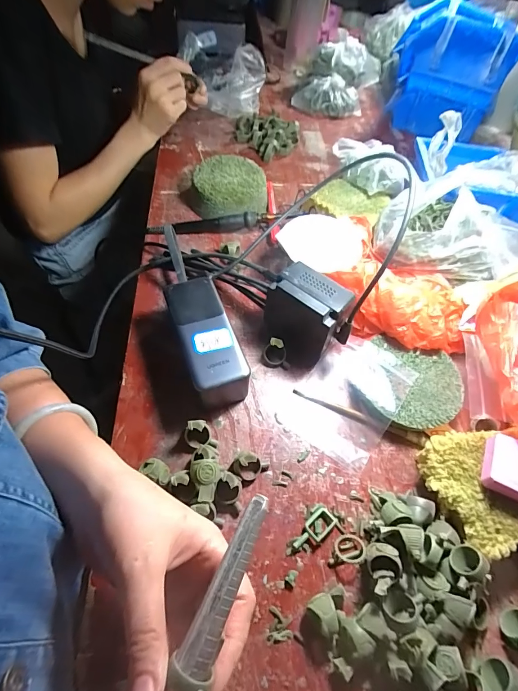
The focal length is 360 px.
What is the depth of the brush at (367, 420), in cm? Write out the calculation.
Opposite edges: (293, 389), (426, 441)
Real size across the view ≈ 14.4 cm
Apparent size = √((426 − 293)² + (441 − 389)²) = 143 px
Depth = focal length × real size / apparent size = 360 × 14.4 / 143 = 36.3 cm
